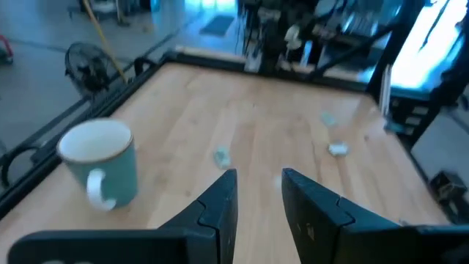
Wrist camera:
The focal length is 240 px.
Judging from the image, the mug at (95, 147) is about 6 in long.
